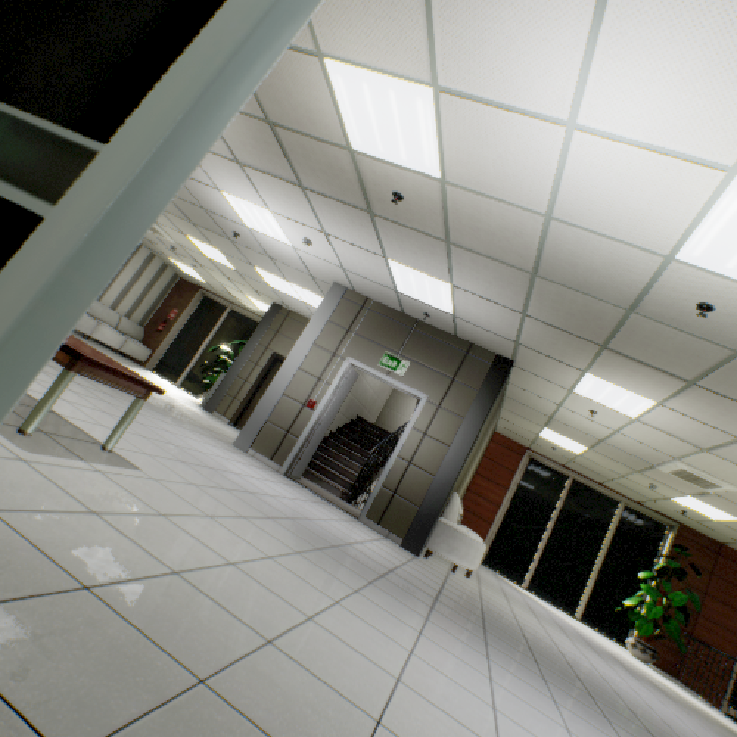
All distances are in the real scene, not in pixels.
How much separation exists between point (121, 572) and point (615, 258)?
13.3 feet

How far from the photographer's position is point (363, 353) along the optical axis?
7.99 m

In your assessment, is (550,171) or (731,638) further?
(731,638)

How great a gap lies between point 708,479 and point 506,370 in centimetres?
385

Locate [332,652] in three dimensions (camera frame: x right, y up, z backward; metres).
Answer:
(-0.15, -1.24, -2.14)

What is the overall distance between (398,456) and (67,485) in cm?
537

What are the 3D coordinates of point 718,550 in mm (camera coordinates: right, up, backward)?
(8593, -4450, -11202)

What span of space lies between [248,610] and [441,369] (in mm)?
5875

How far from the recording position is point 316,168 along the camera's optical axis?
5.20 meters

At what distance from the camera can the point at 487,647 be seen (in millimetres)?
3746

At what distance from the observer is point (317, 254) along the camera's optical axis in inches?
302

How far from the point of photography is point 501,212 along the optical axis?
4.16 metres

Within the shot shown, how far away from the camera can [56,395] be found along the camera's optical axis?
282 cm

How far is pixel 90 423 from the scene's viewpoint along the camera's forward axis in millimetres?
3939

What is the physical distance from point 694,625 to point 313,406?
10615 mm

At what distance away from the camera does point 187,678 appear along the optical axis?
4.71 ft

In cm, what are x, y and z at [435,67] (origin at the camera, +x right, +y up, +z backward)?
(46, 207, -313)

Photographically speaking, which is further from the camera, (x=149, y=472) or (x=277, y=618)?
(x=149, y=472)

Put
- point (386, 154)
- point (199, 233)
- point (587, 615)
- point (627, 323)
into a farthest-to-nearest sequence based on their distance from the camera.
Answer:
point (587, 615), point (199, 233), point (627, 323), point (386, 154)

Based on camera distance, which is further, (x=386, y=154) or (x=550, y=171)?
(x=386, y=154)

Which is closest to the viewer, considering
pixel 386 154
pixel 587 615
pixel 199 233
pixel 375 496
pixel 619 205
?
pixel 619 205

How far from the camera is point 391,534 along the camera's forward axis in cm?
700

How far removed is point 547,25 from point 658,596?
1156 cm
